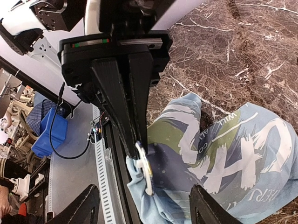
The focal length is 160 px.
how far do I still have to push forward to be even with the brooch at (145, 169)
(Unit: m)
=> 0.015 meters along the approach axis.
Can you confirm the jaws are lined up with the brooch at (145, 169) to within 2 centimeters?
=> Yes.
